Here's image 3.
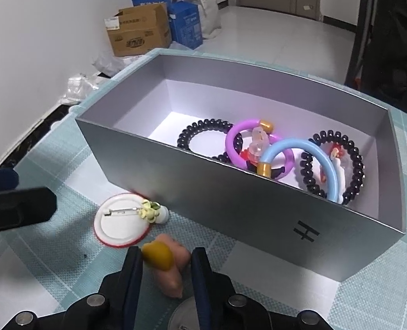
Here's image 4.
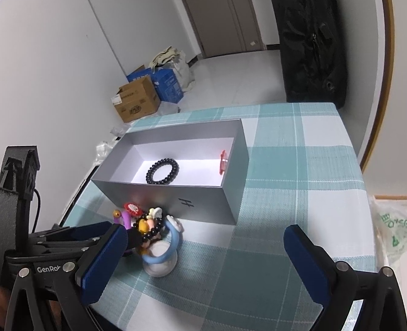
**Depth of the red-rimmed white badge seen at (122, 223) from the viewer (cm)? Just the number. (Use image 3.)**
14.8

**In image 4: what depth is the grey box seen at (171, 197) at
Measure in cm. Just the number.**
17.5

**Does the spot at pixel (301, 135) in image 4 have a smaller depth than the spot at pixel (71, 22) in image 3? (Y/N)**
Y

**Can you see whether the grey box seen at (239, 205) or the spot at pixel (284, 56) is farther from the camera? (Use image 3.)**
spot at pixel (284, 56)

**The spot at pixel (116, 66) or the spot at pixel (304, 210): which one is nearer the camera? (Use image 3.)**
spot at pixel (304, 210)

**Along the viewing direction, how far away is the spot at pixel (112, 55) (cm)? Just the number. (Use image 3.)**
105.2

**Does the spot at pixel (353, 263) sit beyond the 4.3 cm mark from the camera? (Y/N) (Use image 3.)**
Y

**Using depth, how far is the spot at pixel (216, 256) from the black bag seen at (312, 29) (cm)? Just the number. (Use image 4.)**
44.4

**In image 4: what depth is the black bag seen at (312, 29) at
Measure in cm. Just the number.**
26.9

